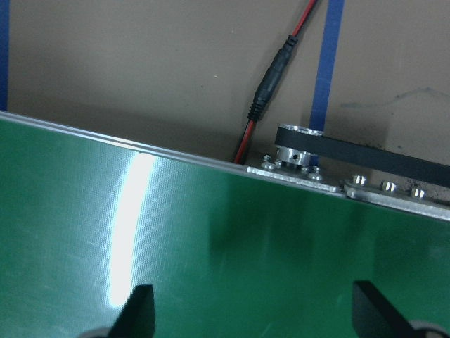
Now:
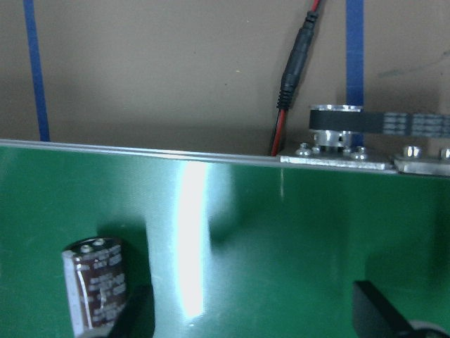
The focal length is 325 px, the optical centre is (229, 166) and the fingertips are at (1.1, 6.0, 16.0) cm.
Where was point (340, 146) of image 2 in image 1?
[299, 164]
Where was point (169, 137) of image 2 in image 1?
[137, 128]
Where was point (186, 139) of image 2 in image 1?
[155, 132]
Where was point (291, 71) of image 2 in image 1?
[265, 87]
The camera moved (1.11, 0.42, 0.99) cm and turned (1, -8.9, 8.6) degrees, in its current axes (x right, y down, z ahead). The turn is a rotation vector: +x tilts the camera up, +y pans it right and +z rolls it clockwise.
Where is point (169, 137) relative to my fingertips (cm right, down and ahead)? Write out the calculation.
In image 1: (137, 128)
Lens distortion: small
With the camera's turn undone = (137, 128) rotated by (-1, 8.9, -8.6) degrees = (186, 145)
Parallax in x = 186 − 169 = 17 px
Pixels from centre = 186 − 229 = -43 px
Depth = (focal length × move right − pixels from centre × move ahead) ÷ parallax = (325 × 1.11 − (-43) × 0.99) ÷ 17 = (360.75 − (-42.57)) ÷ 17 = 403.32 ÷ 17 = 23.7 cm
Right of the camera = (x − centre x) × depth ÷ focal length = (169 − 229) × 23.7 ÷ 325 = -4.4 cm
Down from the camera = (y − centre y) × depth ÷ focal length = (137 − 166) × 23.7 ÷ 325 = -2.1 cm
Offset = (right, down, depth) − fingertips = (-4.4, -2.1, 23.7) − (1.1, 6.0, 16.0) = (-5.5, -8.1, 7.7) cm
Between the fingers? no
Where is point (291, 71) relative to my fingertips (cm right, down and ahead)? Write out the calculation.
In image 1: (265, 87)
Lens distortion: small
With the camera's turn undone = (265, 87) rotated by (-1, 8.9, -8.6) degrees = (305, 83)
Parallax in x = 305 − 291 = 14 px
Pixels from centre = 305 − 229 = 76 px
Depth = (focal length × move right − pixels from centre × move ahead) ÷ parallax = (325 × 1.11 − 76 × 0.99) ÷ 14 = (360.75 − 75.24) ÷ 14 = 285.51 ÷ 14 = 20.4 cm
Right of the camera = (x − centre x) × depth ÷ focal length = (291 − 229) × 20.4 ÷ 325 = 3.9 cm
Down from the camera = (y − centre y) × depth ÷ focal length = (71 − 166) × 20.4 ÷ 325 = -6.0 cm
Offset = (right, down, depth) − fingertips = (3.9, -6.0, 20.4) − (1.1, 6.0, 16.0) = (2.8, -12.0, 4.4) cm
Between the fingers? no
